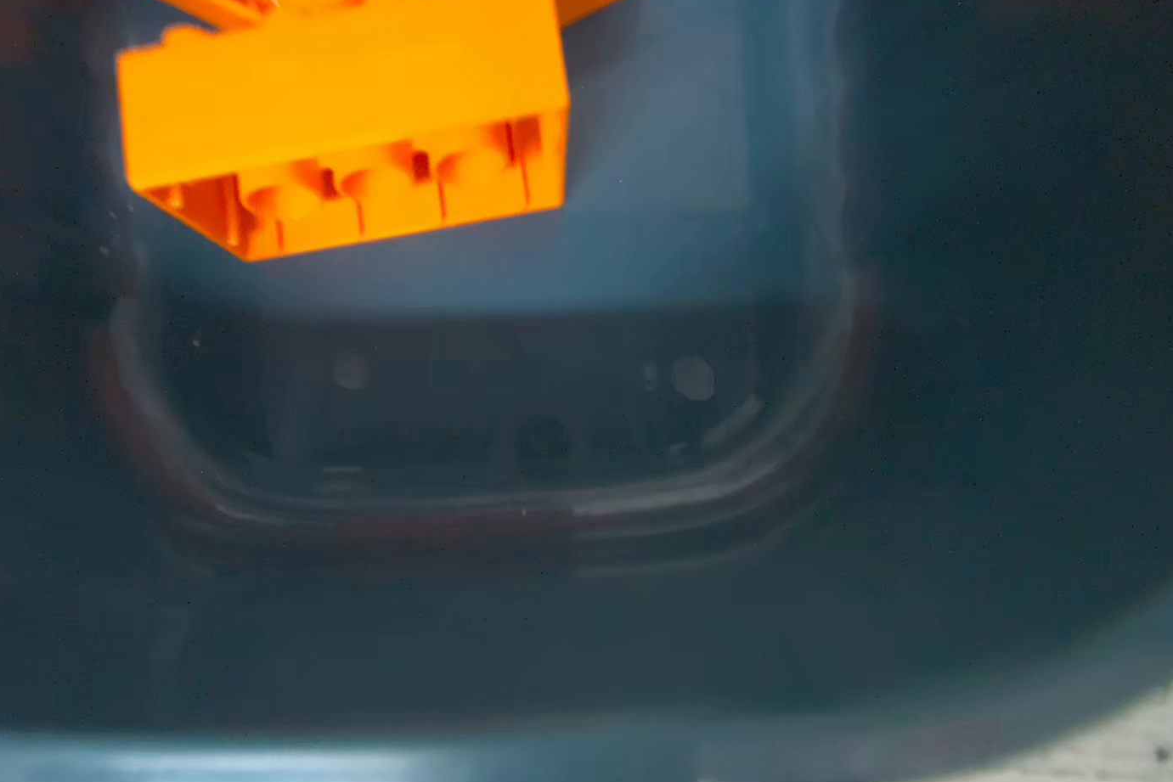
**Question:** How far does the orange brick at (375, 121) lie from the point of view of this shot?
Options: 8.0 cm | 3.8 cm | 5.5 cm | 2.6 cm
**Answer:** 8.0 cm

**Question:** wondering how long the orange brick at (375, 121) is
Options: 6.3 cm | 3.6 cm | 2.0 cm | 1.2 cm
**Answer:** 6.3 cm

